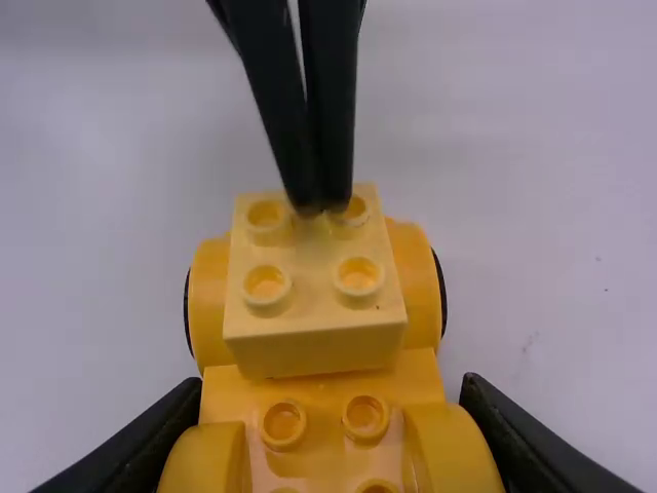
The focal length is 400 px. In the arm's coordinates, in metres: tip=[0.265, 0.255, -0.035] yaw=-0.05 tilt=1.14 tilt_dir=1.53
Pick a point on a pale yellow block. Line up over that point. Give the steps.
Pale yellow block: pixel (314, 303)
Spot straight below the gripper: (332, 398)
Error right in the picture ~ -0.003 m
Error up in the picture ~ 0.005 m
Picture right, in the arm's axes = (cos(yaw), sin(yaw)) = (cos(-0.05), sin(-0.05)) = (0.999, -0.050)
Picture up, in the arm's axes = (-sin(yaw), cos(yaw)) = (0.050, 0.999)
Move = error right * picture right + error up * picture up = -0.003 * (0.999, -0.050) + 0.005 * (0.050, 0.999) = (-0.003, 0.005) m
Target = tip + move = (0.265, 0.255) + (-0.003, 0.005) = (0.262, 0.260) m
Distance to move = sqrt((-0.003)**2 + 0.005**2) = 0.006 m
Already lined up (within 0.02 m)? 0.006 < 0.02, so yes
